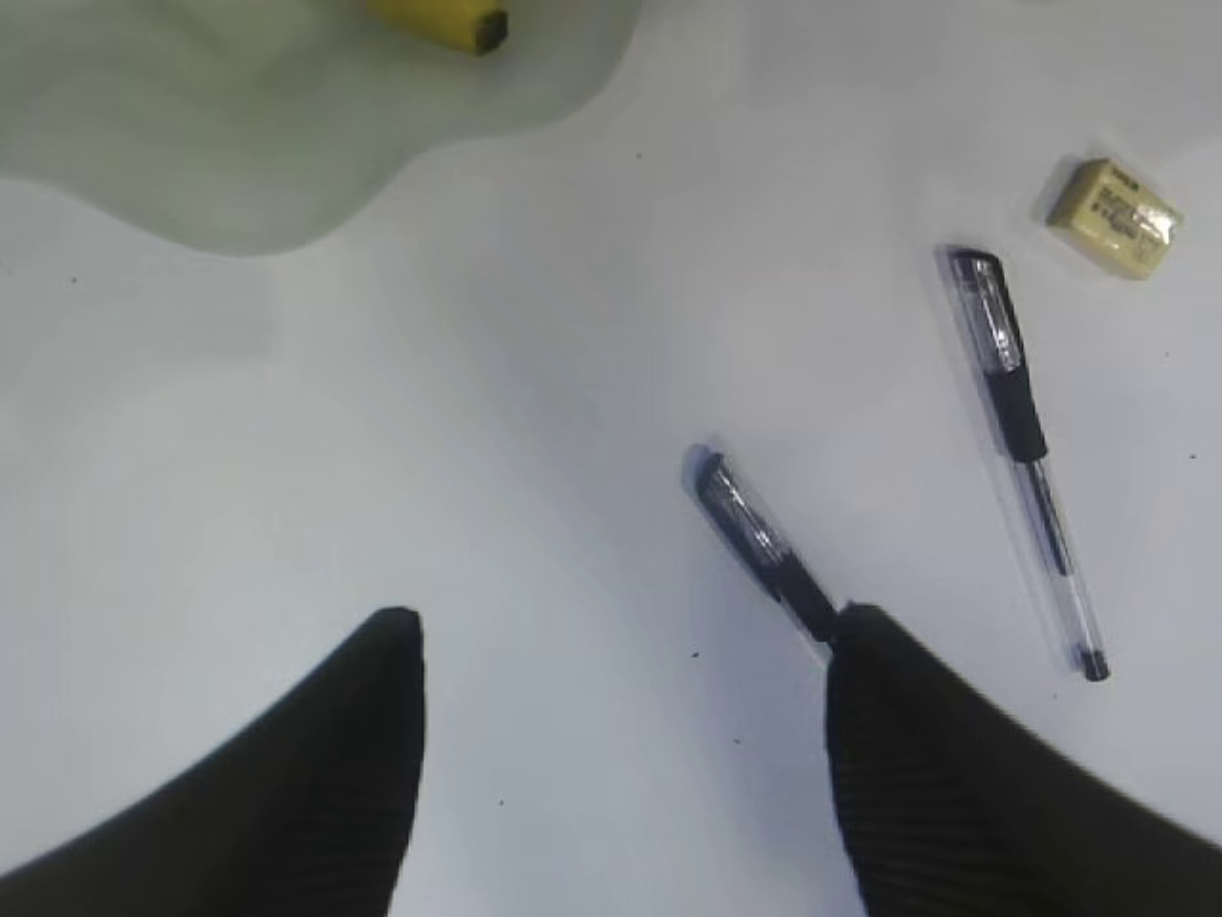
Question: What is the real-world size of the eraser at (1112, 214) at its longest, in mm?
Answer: 36 millimetres

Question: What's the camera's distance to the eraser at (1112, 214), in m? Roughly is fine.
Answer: 0.27 metres

